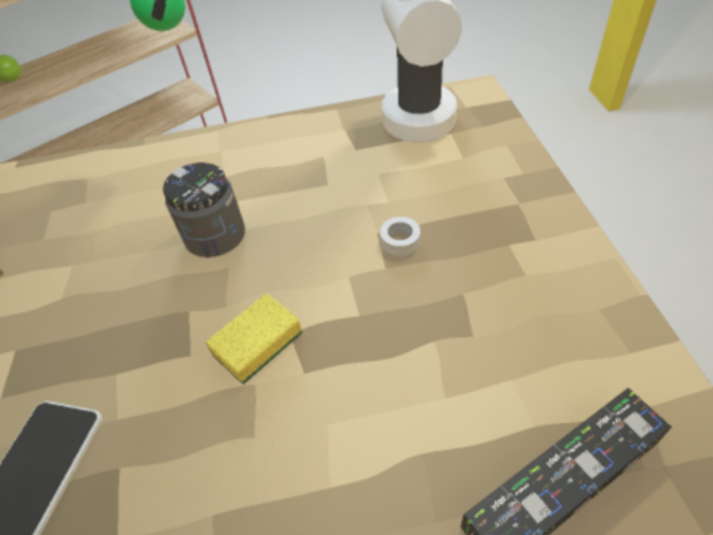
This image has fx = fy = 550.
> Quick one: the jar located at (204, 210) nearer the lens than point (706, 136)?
yes
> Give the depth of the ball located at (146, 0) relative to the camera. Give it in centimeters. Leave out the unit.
62.3
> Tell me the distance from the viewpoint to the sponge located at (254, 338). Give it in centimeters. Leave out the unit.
57.9
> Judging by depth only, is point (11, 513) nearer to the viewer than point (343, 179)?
yes
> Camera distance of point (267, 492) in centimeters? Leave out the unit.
50.3
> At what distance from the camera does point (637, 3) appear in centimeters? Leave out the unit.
154.9
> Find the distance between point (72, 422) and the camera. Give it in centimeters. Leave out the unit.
55.6
